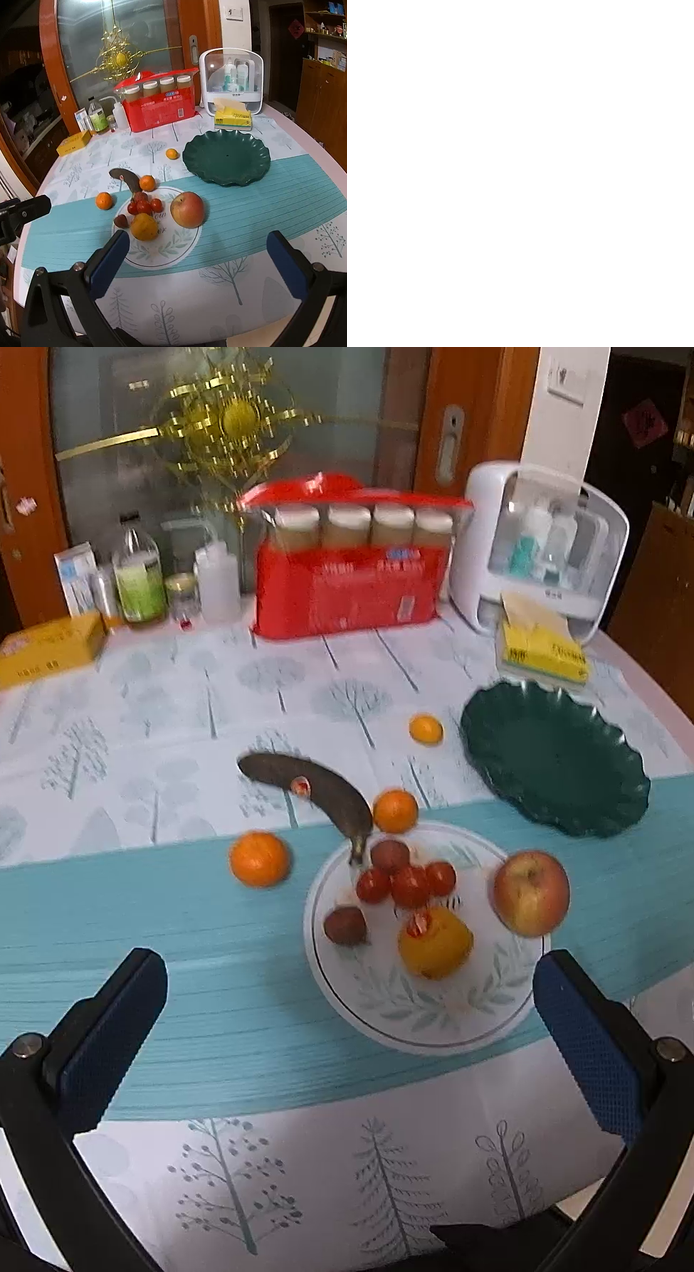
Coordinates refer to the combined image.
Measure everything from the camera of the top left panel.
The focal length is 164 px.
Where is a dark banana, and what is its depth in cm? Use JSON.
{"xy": [126, 178], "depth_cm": 39.6}
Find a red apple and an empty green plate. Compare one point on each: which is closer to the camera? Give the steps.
Red apple: at (187, 209), depth ≈ 28.8 cm
Empty green plate: at (226, 159), depth ≈ 44.2 cm
Depths: 28.8 < 44.2
Closer: red apple
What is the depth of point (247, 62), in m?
0.50
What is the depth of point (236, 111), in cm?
54.3
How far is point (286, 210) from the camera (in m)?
0.32
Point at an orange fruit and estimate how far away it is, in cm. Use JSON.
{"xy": [144, 226], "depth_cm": 27.5}
